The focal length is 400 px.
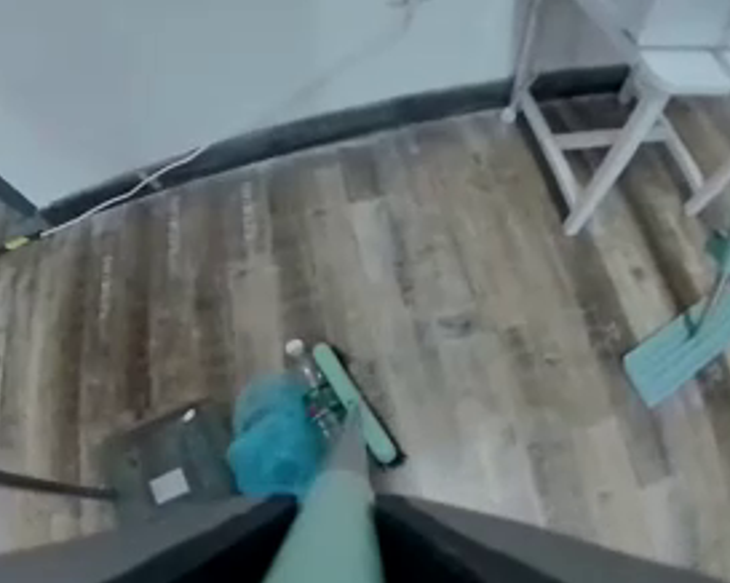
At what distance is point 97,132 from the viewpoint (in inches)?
30.72

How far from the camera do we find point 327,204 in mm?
916

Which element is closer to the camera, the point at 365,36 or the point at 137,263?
the point at 365,36

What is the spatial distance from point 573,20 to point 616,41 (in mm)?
383

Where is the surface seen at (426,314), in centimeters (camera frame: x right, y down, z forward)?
(12.2, 4.5, 79.2)

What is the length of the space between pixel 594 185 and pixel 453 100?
42.7cm

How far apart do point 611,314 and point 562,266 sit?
0.455 ft

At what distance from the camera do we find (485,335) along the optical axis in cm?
76.3

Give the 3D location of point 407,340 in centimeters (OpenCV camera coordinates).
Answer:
(8.3, 9.6, 77.5)

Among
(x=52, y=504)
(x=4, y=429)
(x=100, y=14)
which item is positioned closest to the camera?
(x=100, y=14)

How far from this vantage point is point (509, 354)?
2.446ft

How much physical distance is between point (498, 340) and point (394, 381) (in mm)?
215

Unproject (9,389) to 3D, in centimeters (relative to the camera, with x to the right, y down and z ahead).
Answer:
(-91.7, 25.4, 81.3)

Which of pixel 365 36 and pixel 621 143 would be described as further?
pixel 365 36

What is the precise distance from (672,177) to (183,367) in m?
1.240

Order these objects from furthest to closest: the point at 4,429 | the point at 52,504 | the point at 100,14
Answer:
1. the point at 4,429
2. the point at 52,504
3. the point at 100,14

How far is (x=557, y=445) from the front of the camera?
67.0 cm

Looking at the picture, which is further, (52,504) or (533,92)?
(533,92)

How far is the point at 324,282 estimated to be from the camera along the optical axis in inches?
33.09

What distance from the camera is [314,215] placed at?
91.0 cm

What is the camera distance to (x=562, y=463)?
0.656 m

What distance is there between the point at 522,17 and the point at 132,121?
35.08 inches

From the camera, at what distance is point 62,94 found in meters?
0.668
